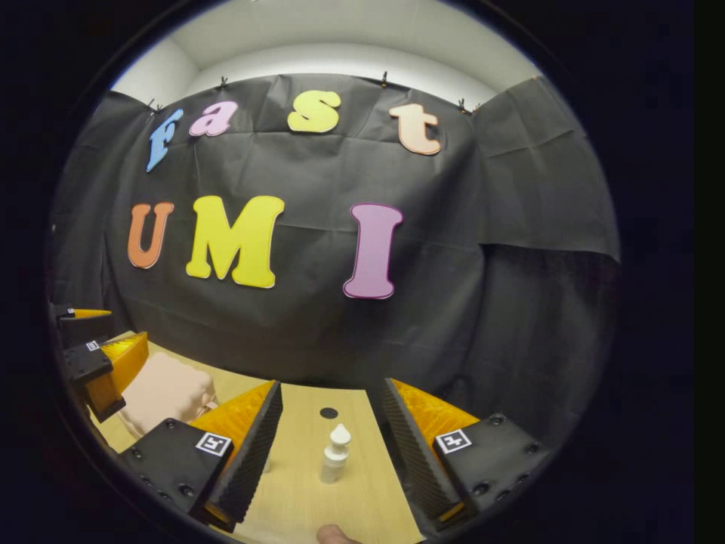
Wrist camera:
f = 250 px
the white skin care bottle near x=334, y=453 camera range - 0.33 m
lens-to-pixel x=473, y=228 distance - 0.85 m
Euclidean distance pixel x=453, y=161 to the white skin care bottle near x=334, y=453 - 1.04 m
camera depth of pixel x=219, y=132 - 0.69 m
